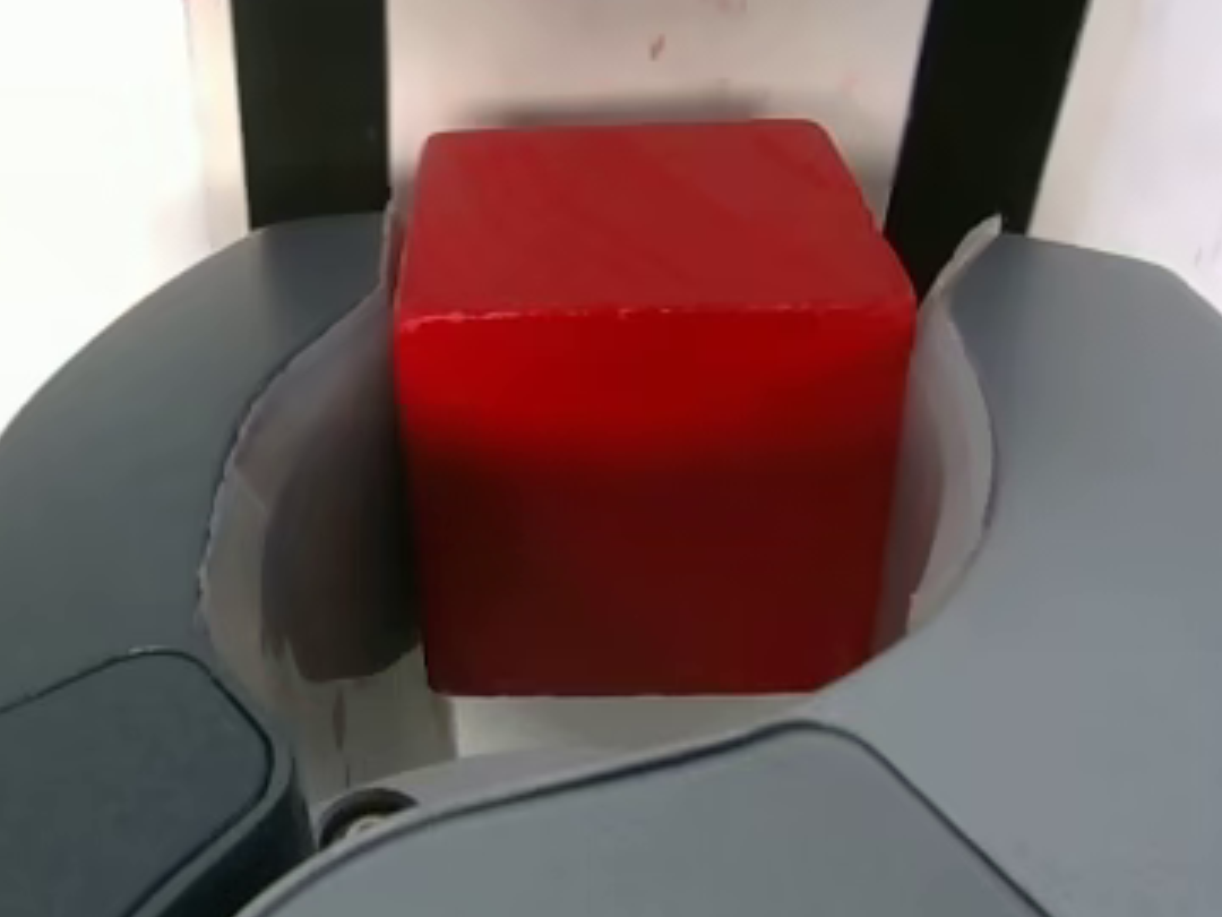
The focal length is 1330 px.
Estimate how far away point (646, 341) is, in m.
0.10
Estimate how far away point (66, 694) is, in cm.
7.4
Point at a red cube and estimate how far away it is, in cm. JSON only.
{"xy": [656, 317], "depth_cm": 10.4}
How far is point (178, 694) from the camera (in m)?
0.07
